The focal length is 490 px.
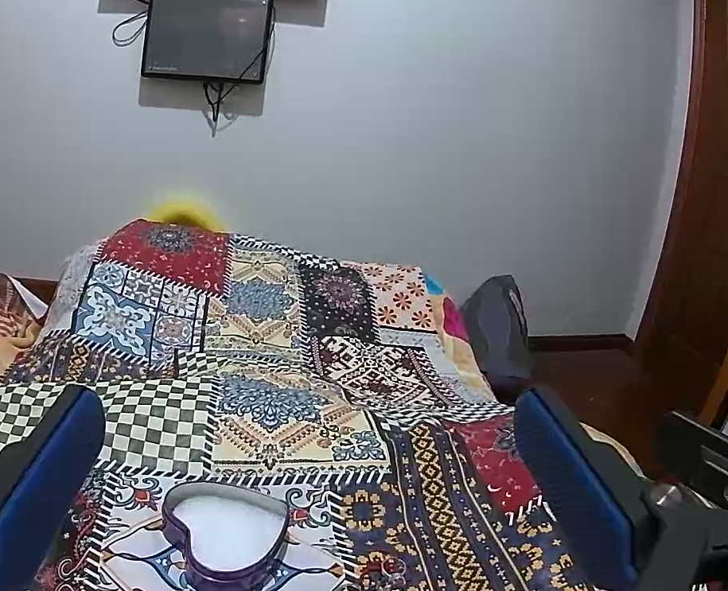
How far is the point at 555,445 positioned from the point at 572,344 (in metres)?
2.33

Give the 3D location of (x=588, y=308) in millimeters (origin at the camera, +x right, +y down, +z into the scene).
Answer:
(1076, 78, 2168)

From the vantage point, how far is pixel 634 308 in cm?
224.1

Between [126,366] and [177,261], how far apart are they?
0.922ft

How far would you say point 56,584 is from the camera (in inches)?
10.64

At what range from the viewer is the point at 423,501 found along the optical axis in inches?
17.56

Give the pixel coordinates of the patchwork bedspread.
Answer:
(276, 375)

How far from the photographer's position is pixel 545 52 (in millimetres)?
1643

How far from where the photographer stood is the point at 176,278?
0.83m

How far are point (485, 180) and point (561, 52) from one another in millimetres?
625

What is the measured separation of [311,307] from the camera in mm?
898

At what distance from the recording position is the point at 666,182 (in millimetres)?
2011

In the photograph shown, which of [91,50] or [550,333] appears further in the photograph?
[550,333]

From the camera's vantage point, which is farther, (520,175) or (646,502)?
(520,175)

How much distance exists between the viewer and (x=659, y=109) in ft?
6.10

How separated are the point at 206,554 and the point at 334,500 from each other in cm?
14.0

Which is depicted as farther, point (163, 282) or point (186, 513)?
point (163, 282)

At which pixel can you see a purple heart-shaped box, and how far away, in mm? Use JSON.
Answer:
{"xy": [226, 542], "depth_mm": 328}

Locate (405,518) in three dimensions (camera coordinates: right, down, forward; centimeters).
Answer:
(4.3, 21.0, 42.7)
